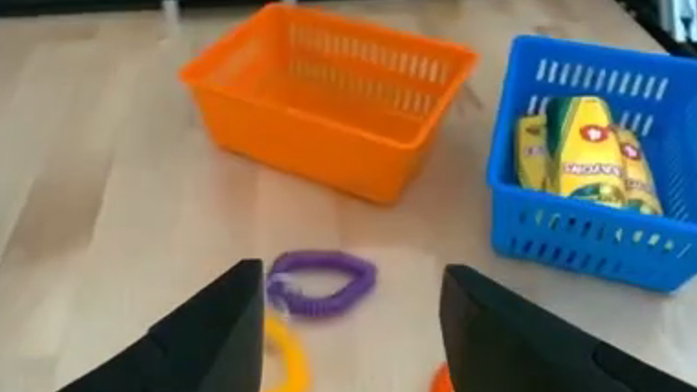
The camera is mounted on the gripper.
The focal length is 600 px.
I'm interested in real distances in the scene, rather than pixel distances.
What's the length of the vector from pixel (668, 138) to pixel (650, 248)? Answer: 11.7 centimeters
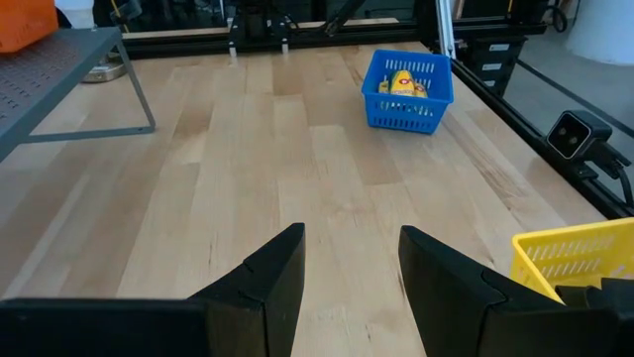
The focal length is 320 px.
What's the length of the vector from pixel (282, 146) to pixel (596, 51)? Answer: 261.9 centimeters
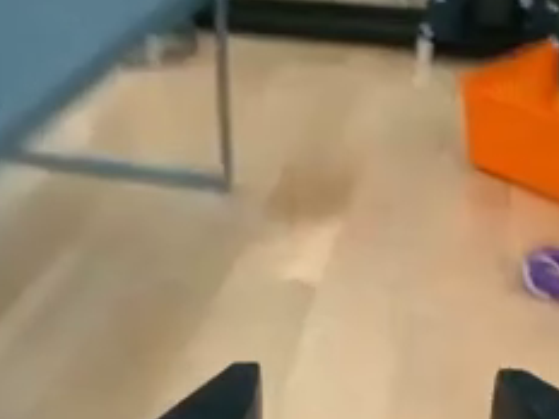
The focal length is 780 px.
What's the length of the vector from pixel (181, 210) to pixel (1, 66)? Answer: 20.9 centimeters
